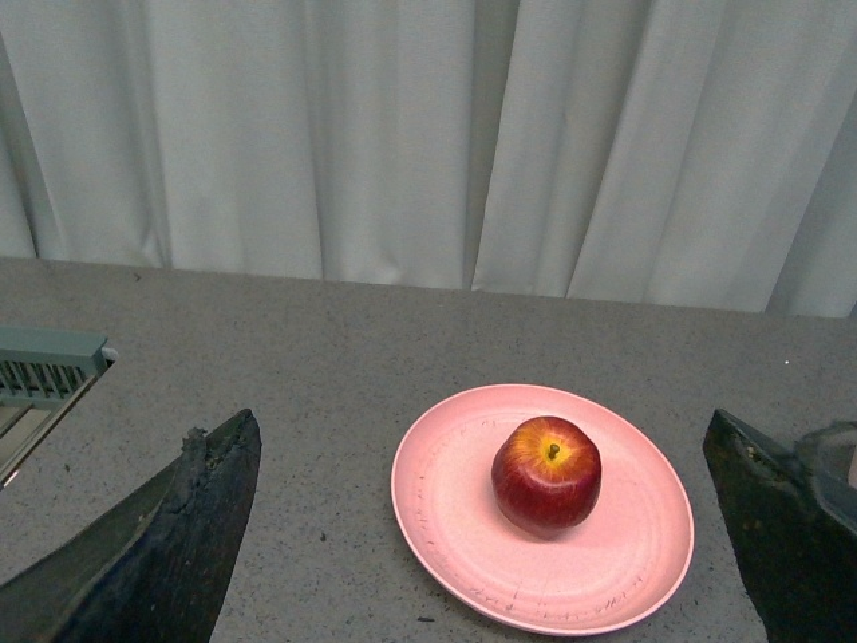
Using the camera's axis convention (x right, y down, z forward), give the vector in m that goes from the gripper's fingertips to the apple. -> (0.071, 0.078, 0.267)
